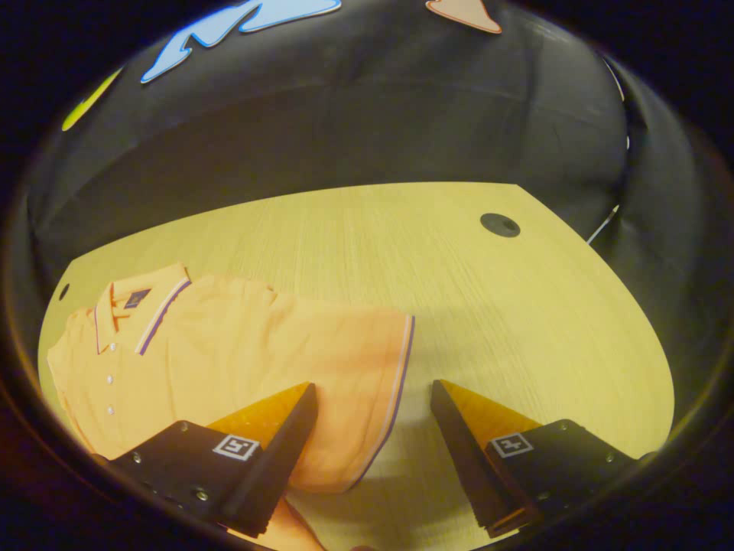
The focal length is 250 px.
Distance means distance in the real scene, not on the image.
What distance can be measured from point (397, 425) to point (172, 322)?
0.207 metres

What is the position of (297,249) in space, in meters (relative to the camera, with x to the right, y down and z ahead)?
(-0.069, -0.029, 0.234)

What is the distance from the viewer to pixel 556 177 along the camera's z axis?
12.78 inches

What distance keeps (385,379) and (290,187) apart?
323 mm

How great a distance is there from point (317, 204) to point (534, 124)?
40.0cm

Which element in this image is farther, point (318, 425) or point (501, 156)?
point (501, 156)

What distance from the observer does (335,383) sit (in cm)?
13.9

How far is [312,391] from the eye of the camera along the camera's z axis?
12.8cm

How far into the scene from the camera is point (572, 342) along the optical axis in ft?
0.467

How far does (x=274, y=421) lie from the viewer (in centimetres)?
8.8

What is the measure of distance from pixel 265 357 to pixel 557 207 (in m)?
0.554

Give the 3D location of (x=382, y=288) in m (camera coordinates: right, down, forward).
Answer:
(0.013, 0.012, 0.195)

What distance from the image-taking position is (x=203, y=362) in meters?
0.142

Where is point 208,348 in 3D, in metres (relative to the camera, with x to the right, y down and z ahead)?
(-0.123, 0.062, 0.151)

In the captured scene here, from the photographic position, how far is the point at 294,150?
0.292 meters

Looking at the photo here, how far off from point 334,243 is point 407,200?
0.424 ft

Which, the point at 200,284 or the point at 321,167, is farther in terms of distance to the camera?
the point at 321,167

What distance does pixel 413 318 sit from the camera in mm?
173

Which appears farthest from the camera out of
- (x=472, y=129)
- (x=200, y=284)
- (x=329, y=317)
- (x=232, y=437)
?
(x=472, y=129)

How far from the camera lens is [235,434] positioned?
0.072m

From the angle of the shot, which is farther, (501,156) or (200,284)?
(501,156)

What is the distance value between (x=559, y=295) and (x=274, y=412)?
248 millimetres

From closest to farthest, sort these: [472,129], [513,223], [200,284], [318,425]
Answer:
[318,425] → [200,284] → [513,223] → [472,129]
